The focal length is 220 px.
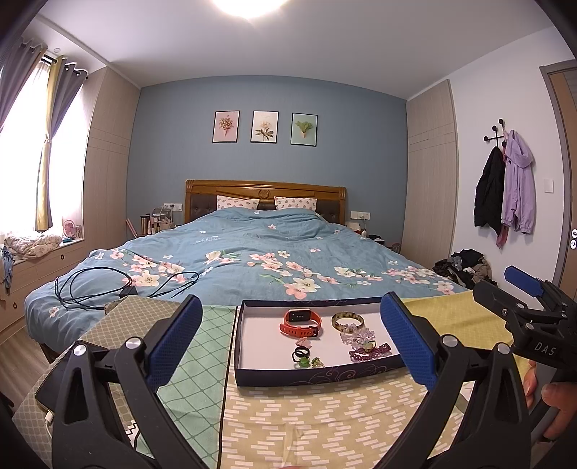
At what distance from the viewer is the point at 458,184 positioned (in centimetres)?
164.4

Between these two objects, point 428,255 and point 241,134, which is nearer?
point 428,255

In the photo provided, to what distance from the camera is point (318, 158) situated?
242.8cm

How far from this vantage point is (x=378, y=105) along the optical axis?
2.372m

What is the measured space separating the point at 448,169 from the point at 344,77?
1.582m

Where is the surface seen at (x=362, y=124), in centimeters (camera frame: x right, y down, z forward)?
(88.3, -132.7, 239.9)

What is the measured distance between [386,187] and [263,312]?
8.451 ft

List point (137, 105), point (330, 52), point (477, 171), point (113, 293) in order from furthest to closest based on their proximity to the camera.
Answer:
point (137, 105)
point (330, 52)
point (477, 171)
point (113, 293)

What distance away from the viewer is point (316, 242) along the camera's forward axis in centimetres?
148.5

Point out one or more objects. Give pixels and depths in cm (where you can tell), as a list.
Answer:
- orange watch [300, 322]
- shallow tray [310, 373]: 22.6 cm
- gold bangle [347, 320]

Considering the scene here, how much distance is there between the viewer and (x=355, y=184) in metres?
2.510

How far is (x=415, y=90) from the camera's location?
2.022 meters

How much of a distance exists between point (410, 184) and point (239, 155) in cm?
211.5

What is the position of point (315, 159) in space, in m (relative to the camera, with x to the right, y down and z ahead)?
(0.273, -0.831, 2.426)

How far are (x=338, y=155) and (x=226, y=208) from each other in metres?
1.388

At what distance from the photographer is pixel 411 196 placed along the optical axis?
8.079 feet

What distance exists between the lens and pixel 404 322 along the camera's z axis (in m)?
0.080

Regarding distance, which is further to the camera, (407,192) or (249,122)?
(407,192)
